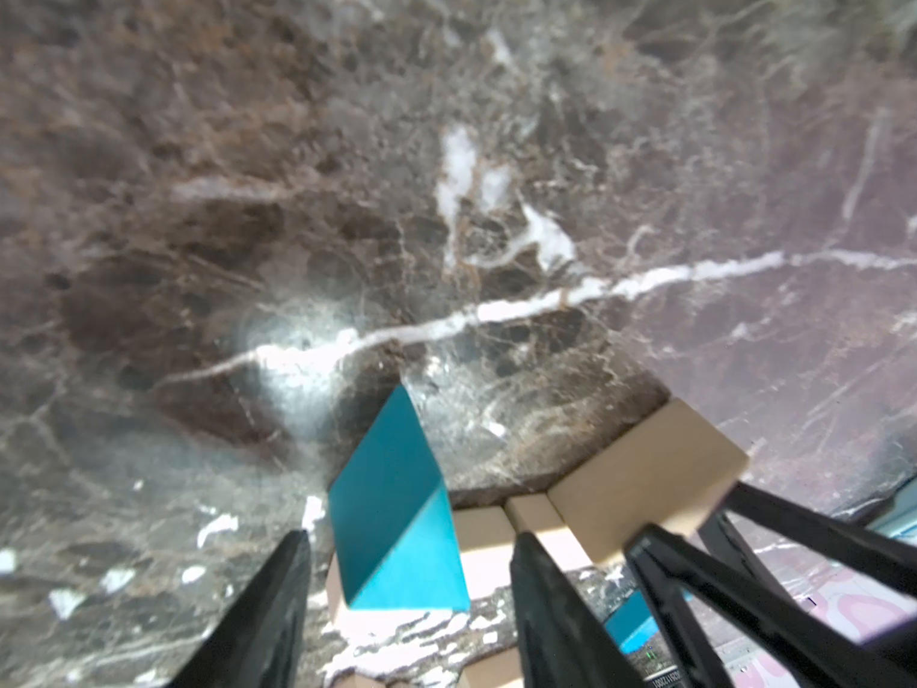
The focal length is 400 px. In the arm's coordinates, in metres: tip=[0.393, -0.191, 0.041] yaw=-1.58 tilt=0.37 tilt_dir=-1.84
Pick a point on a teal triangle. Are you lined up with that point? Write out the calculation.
Teal triangle: pixel (397, 517)
Spot straight below the gripper: (410, 556)
Gap right in the image ≈ -0.003 m
Gap up in the image ≈ 0.016 m
Image right, in the arm's axes = (cos(yaw), sin(yaw)) = (cos(-1.58), sin(-1.58)) = (-0.009, -1.000)
Image up, in the arm's axes = (-sin(yaw), cos(yaw)) = (1.000, -0.009)
Move = gap right * image right + gap up * image up = -0.003 * (-0.009, -1.000) + 0.016 * (1.000, -0.009) = (0.016, 0.003) m
Goal = tip + move = (0.393, -0.191) + (0.016, 0.003) = (0.409, -0.188) m
Length of the move = sqrt(0.016^2 + 0.003^2) = 0.016 m
Lined up (within 0.02 m)? 0.016 < 0.02, so yes
